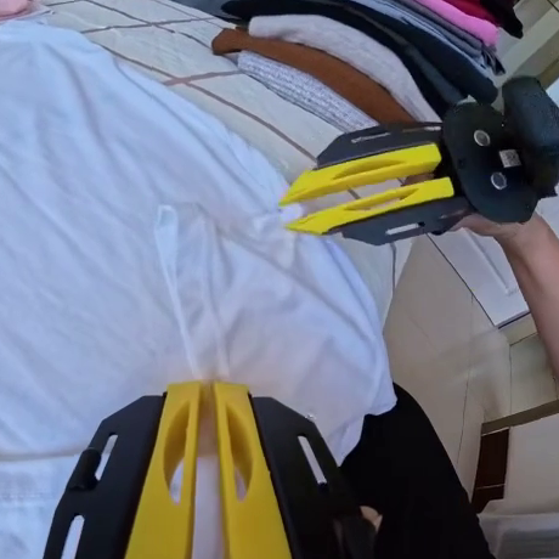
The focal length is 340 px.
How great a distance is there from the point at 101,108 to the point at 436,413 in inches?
58.73

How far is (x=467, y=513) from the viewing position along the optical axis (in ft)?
1.063

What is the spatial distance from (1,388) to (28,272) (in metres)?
0.067

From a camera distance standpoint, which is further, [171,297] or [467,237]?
[467,237]

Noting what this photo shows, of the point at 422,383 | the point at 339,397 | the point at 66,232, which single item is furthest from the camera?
the point at 422,383

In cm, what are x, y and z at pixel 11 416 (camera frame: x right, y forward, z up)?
(-11.5, 10.8, -5.2)

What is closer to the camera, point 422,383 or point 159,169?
point 159,169

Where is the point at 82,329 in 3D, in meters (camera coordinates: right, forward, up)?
(-0.097, 0.150, -0.021)

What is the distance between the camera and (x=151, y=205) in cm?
22.3

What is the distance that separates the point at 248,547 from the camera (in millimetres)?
56

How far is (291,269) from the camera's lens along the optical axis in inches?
9.69

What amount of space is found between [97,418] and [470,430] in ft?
5.644

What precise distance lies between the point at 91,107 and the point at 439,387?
1.557m

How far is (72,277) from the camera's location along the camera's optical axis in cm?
16.4

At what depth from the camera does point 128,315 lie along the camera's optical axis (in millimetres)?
168

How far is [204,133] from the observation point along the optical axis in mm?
308

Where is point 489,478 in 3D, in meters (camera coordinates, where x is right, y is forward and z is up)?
(0.920, 1.137, -0.710)

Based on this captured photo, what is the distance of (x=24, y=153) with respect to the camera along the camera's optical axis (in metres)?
0.204

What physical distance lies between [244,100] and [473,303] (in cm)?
211.0

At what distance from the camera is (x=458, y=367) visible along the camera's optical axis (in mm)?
1591

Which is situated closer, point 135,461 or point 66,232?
point 135,461

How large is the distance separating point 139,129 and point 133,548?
0.308m

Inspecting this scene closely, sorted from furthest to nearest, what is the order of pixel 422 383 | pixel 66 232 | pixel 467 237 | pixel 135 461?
pixel 467 237
pixel 422 383
pixel 66 232
pixel 135 461
